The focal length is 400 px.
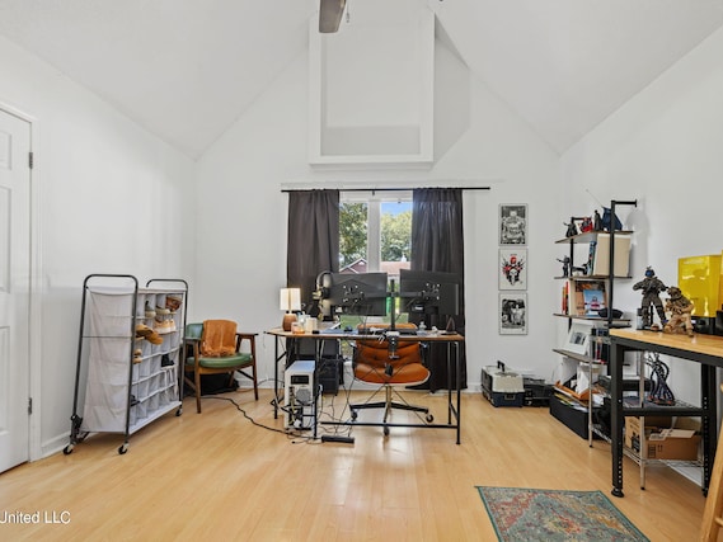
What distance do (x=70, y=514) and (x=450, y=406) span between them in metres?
2.57

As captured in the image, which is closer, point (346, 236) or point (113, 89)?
point (113, 89)

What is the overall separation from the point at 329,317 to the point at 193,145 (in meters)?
2.62

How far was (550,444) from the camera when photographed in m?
3.00

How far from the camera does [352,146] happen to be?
4650mm

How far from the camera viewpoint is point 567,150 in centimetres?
429

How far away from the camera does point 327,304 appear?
318cm

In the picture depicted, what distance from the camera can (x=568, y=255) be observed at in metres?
4.23

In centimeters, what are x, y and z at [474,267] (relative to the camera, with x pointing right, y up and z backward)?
(128, 4, -451)

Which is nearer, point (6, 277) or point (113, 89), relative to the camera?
point (6, 277)

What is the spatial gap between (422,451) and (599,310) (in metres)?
1.84

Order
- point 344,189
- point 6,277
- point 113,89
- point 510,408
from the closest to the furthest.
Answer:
point 6,277
point 113,89
point 510,408
point 344,189

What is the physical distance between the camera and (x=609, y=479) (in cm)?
245

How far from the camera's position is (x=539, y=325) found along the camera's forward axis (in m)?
4.44

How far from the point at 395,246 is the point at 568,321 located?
1.99m

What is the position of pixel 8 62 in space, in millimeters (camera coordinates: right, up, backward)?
(-2188, 1291, -2496)

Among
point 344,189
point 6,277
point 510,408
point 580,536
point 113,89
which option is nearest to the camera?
point 580,536

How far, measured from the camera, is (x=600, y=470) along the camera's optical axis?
8.42 ft

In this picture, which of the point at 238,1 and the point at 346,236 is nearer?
the point at 238,1

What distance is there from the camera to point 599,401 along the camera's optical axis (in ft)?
9.93

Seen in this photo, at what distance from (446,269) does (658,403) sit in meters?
2.31

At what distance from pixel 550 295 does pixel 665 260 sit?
1731mm

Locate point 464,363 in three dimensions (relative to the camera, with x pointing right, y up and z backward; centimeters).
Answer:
(114, -103, -439)
